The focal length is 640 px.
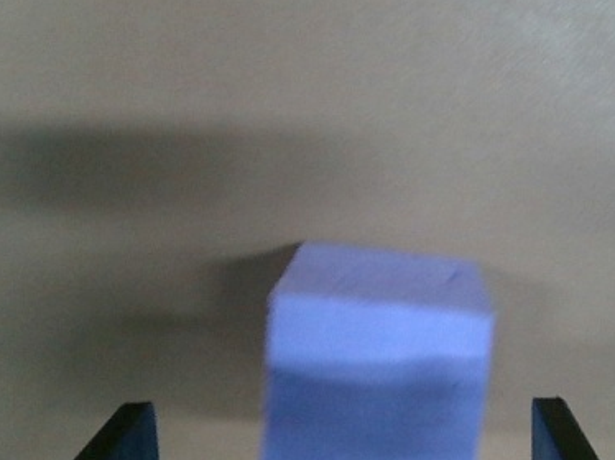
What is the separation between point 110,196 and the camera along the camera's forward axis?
237 millimetres

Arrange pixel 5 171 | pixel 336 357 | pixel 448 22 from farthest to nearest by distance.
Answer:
pixel 5 171, pixel 448 22, pixel 336 357

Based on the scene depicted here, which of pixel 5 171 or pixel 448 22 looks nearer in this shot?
pixel 448 22

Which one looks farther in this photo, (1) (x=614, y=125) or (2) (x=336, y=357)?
(1) (x=614, y=125)

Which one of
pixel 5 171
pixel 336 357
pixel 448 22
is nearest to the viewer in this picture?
pixel 336 357

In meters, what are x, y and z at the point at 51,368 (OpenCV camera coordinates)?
(-0.094, 0.051, 0.256)

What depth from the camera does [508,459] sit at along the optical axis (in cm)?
24.3

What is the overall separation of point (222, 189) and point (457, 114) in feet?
0.287

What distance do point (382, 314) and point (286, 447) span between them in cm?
4.5

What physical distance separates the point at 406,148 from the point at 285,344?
87 mm

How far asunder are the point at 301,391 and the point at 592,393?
0.126 meters

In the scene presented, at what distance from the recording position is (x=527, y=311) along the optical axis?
22.9cm

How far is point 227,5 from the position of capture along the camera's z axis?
217 mm

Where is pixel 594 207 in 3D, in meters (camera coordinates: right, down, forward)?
(0.103, -0.008, 0.217)

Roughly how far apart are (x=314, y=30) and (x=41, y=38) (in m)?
0.095

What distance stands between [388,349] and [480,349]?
0.079 feet

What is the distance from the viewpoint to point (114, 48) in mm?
225

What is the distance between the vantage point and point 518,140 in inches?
8.47

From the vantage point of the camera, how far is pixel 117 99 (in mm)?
229

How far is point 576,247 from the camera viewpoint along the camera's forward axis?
221 mm

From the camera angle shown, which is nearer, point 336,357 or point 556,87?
point 336,357

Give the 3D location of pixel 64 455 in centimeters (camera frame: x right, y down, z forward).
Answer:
(-9.1, 8.6, 26.3)

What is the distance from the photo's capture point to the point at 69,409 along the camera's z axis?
25.9 centimetres
